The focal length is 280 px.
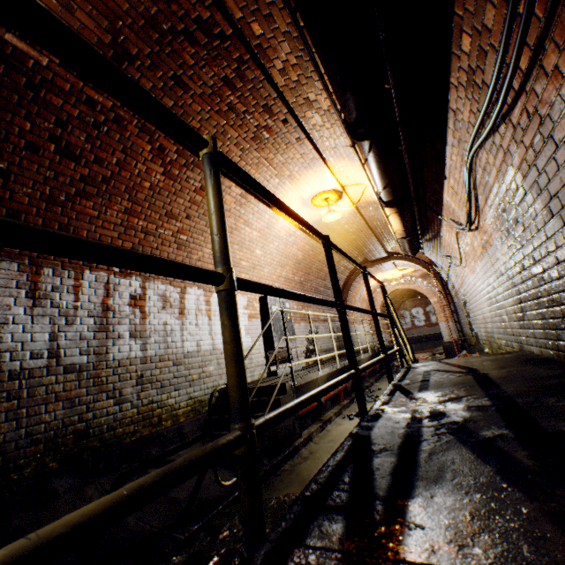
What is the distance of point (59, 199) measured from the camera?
3.34m

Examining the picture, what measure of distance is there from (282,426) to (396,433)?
315cm

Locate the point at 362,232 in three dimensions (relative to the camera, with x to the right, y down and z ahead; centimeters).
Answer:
(256, -160, 905)

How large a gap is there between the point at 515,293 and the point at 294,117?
12.1 feet

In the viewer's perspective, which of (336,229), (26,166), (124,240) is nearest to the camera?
(26,166)

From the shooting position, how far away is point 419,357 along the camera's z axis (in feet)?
49.4

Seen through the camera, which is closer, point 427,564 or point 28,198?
point 427,564

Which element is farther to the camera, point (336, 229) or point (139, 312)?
point (336, 229)

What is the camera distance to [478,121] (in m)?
2.24

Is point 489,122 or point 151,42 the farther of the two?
point 151,42

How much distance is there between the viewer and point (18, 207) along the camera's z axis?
3.04 meters

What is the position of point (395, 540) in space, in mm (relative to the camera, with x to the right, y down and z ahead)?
(261, 599, 655)

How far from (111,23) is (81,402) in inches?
157

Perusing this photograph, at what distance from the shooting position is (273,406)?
4.31m

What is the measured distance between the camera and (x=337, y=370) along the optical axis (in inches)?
272

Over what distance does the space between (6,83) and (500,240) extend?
5161mm

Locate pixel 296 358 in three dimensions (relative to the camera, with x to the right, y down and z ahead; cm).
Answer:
(39, 220, 812)

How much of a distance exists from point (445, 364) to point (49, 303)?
4732 millimetres

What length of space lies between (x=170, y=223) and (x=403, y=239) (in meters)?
5.25

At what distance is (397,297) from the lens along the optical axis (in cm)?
2752

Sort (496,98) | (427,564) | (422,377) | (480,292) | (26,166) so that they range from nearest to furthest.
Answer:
(427,564)
(496,98)
(422,377)
(26,166)
(480,292)

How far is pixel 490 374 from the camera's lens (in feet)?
7.81

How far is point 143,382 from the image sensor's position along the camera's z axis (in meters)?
3.94
